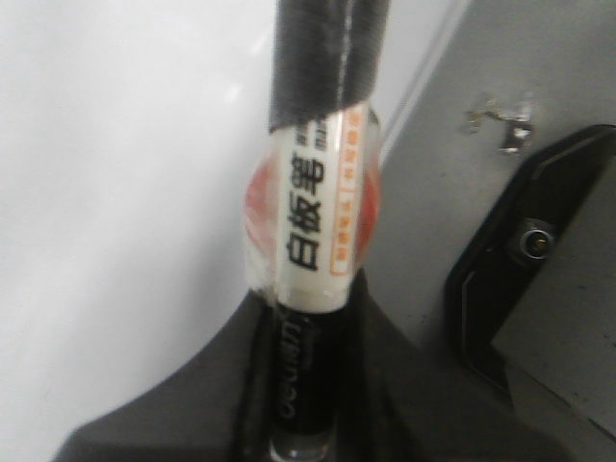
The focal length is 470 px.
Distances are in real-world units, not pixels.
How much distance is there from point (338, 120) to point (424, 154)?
0.981m

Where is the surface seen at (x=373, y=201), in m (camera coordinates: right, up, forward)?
(0.014, 0.002, 0.098)

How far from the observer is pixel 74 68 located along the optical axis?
8.41 inches

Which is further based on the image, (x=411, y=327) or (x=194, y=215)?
(x=411, y=327)

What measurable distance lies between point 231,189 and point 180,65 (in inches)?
3.30

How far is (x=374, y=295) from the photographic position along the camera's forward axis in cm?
105.7

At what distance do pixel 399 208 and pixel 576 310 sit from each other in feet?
1.458

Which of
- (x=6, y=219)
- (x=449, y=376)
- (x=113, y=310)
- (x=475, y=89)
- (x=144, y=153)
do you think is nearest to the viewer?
(x=449, y=376)

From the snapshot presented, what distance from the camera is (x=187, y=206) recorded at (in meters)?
0.284

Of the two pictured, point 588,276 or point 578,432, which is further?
point 588,276

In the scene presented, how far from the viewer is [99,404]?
1.029 ft

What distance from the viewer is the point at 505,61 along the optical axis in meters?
0.988

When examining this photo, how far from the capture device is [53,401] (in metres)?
0.289

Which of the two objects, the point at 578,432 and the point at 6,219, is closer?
the point at 6,219

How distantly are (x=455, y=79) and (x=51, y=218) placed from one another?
932 mm

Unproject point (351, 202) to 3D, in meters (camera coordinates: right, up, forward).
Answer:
(0.008, 0.001, 0.089)

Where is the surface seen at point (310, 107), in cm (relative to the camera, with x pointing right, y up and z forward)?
(0.0, 1.8, 8.3)

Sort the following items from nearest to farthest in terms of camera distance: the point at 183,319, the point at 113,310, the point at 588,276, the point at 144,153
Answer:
the point at 144,153
the point at 113,310
the point at 183,319
the point at 588,276

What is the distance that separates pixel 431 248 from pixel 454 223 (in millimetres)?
73

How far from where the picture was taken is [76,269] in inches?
10.14

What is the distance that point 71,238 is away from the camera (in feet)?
0.813

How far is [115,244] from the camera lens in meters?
0.265

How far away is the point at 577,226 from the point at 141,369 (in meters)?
0.704
